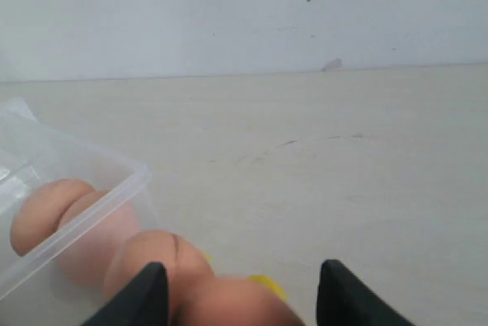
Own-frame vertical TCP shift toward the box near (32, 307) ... down
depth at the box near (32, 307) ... 0.187 m
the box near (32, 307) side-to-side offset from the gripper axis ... 0.096 m to the left
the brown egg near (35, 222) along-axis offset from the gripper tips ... 0.115 m
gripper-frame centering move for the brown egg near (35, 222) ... 0.119 m to the left, 0.034 m down
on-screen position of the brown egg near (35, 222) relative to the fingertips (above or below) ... above
